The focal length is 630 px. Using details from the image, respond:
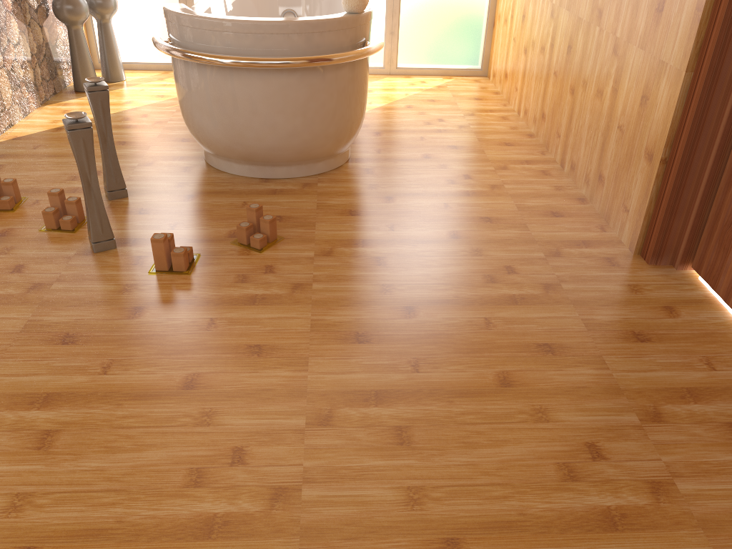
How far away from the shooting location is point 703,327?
194 centimetres

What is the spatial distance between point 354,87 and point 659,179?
4.11ft

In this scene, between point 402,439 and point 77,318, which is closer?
point 402,439

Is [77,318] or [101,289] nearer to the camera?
[77,318]

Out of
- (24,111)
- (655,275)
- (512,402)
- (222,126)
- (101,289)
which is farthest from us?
(24,111)

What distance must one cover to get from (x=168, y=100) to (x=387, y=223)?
2014 mm

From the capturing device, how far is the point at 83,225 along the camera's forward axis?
2.40 meters

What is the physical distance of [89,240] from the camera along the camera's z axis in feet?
7.34

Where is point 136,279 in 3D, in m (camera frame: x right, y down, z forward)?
(-0.75, 0.02, 2.08)

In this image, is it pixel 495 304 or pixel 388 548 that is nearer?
pixel 388 548

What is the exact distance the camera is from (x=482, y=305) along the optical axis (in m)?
2.01

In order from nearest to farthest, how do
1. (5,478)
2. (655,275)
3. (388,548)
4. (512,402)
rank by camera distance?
(388,548), (5,478), (512,402), (655,275)

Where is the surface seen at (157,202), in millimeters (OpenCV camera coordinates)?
(-850, -293, 2586)

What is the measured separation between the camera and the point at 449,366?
175 cm

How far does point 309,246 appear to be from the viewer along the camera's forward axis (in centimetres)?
230

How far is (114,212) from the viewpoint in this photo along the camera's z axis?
2496mm

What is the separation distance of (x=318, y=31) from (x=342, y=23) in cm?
11

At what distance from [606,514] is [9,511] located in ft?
4.08

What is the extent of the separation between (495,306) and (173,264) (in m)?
1.07

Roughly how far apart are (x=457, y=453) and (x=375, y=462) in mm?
193

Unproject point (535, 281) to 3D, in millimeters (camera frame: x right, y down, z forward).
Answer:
(572, 23, 2146)

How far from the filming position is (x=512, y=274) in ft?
7.14

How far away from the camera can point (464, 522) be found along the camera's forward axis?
1316 millimetres
